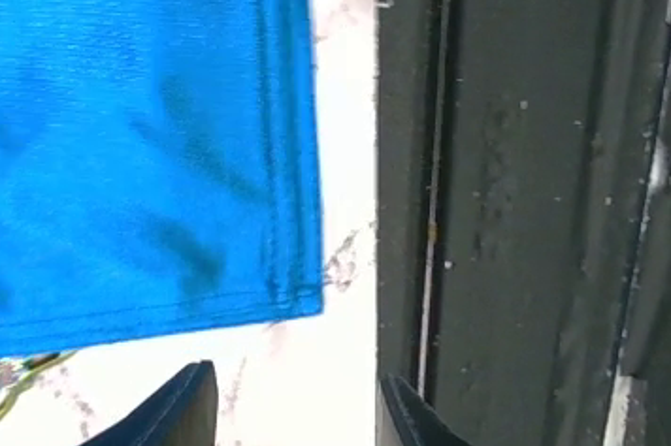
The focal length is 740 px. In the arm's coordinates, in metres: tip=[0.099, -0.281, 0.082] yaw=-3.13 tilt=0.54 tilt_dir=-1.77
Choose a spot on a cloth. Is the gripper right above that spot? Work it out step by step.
Cloth: pixel (12, 63)
Spot straight below the gripper: (270, 283)
Gap right in the image ≈ -0.062 m
Gap up in the image ≈ 0.062 m
Image right, in the arm's axes = (cos(yaw), sin(yaw)) = (cos(-3.13), sin(-3.13)) = (-1.000, -0.012)
Image up, in the arm's axes = (-sin(yaw), cos(yaw)) = (0.012, -1.000)
Move = gap right × image right + gap up × image up = -0.062 × (-1.000, -0.012) + 0.062 × (0.012, -1.000) = (0.063, -0.061) m
Goal = tip + move = (0.099, -0.281) + (0.063, -0.061) = (0.162, -0.342) m
Distance to move = √(0.063² + (-0.061)²) = 0.088 m
Lined up (within 0.02 m)? 0.088 ≥ 0.02, so no
